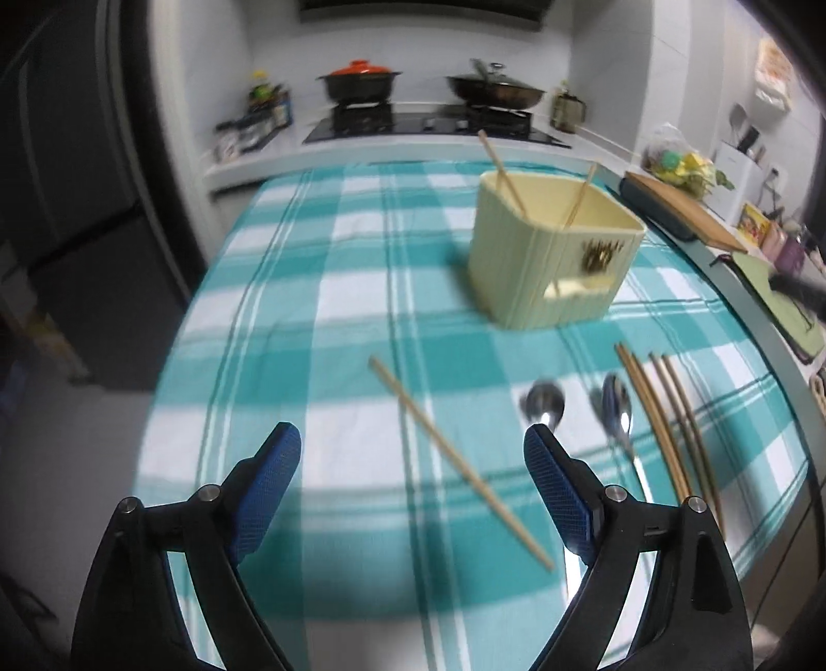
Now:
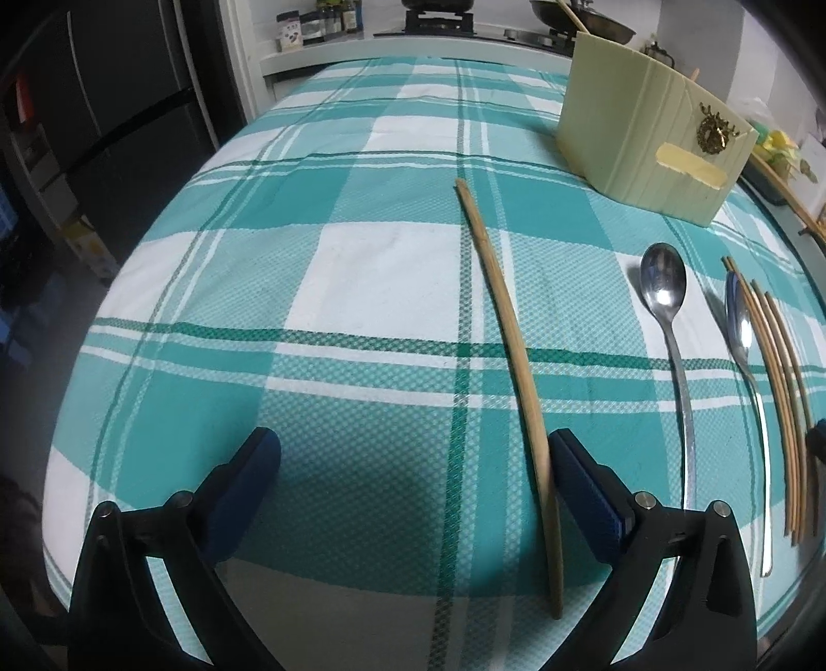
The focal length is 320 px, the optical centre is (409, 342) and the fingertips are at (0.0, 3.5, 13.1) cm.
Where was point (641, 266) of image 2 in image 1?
[527, 401]
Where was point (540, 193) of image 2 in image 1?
[453, 348]
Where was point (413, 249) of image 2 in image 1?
[369, 421]
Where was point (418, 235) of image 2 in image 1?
[371, 408]
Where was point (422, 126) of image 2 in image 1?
[357, 286]
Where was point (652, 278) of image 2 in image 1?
[535, 410]
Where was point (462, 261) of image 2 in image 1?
[401, 426]
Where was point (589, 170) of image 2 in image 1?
[493, 304]
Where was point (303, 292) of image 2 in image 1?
[307, 465]
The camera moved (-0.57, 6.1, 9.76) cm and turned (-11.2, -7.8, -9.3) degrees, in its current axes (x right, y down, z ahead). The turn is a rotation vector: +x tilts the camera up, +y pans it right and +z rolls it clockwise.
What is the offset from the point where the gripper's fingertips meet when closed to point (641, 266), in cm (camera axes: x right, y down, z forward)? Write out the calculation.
In image 1: (527, 401)
Lens distortion: too large to triangulate
Depth ≈ 14.2 cm
Right of the camera ≈ 13.1 cm
Down from the camera ≈ -4.3 cm
From the fingertips = (right, down, depth) - fingertips = (13.1, -4.3, 14.2) - (0.0, 3.5, 13.1) = (13.1, -7.8, 1.1) cm
Would the fingertips close on that exact spot? no
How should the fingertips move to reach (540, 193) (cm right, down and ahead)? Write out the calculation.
In image 1: (453, 348)
Lens distortion: too large to triangulate
Depth ≈ 19.2 cm
Right of the camera ≈ 9.1 cm
Down from the camera ≈ -10.4 cm
From the fingertips = (right, down, depth) - fingertips = (9.1, -10.4, 19.2) - (0.0, 3.5, 13.1) = (9.1, -13.9, 6.1) cm
Would the fingertips close on that exact spot? no
